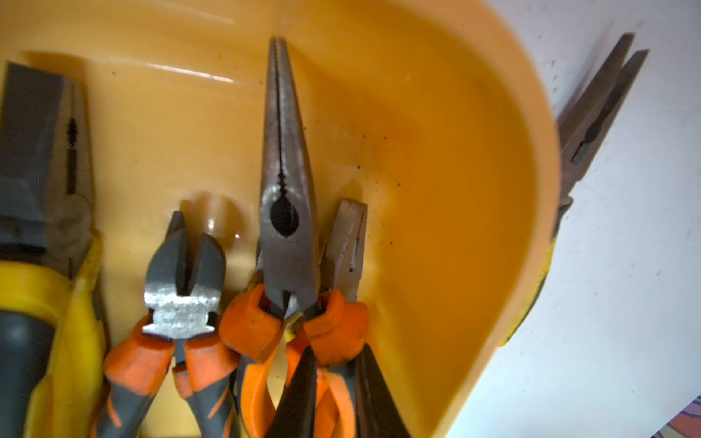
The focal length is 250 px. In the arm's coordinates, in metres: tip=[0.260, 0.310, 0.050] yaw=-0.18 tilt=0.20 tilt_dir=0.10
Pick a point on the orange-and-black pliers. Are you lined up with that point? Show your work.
Orange-and-black pliers: at (176, 332)
Spot straight below the gripper: (342, 358)
Error right in the image ≈ -0.063 m
Error up in the image ≈ 0.008 m
Image right, in the arm's axes = (cos(yaw), sin(yaw)) = (cos(-0.18), sin(-0.18)) = (0.984, -0.179)
Image up, in the arm's axes = (-sin(yaw), cos(yaw)) = (0.179, 0.984)
Move = error right * image right + error up * image up = -0.063 * (0.984, -0.179) + 0.008 * (0.179, 0.984) = (-0.061, 0.019) m
Target = tip + move = (0.260, 0.310) + (-0.061, 0.019) = (0.199, 0.329) m
Distance to move = sqrt((-0.061)^2 + 0.019^2) = 0.064 m
Lined up (within 0.02 m)? 0.064 >= 0.02, so no
